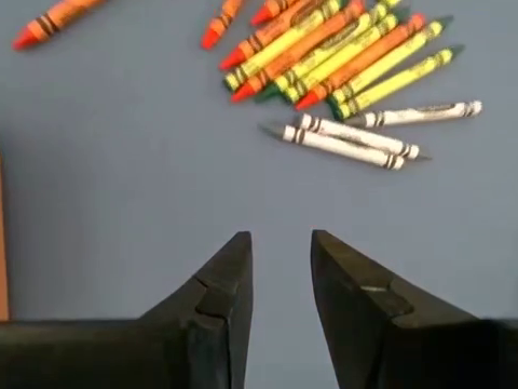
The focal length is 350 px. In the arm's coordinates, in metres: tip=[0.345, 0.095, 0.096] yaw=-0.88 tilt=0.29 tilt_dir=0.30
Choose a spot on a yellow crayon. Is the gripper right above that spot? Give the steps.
Yellow crayon: at (440, 58)
Where the gripper would land: (247, 208)
Error right in the image ~ 0.117 m
Error up in the image ~ 0.090 m
Image right, in the arm's axes = (cos(yaw), sin(yaw)) = (cos(-0.88), sin(-0.88)) = (0.637, -0.771)
Image up, in the arm's axes = (-sin(yaw), cos(yaw)) = (0.771, 0.637)
Move = error right * image right + error up * image up = 0.117 * (0.637, -0.771) + 0.090 * (0.771, 0.637) = (0.144, -0.033) m
Target = tip + move = (0.345, 0.095) + (0.144, -0.033) = (0.489, 0.062) m
Length of the move = sqrt(0.144**2 + (-0.033)**2) = 0.148 m
Lined up (within 0.02 m)? 0.148 >= 0.02, so no
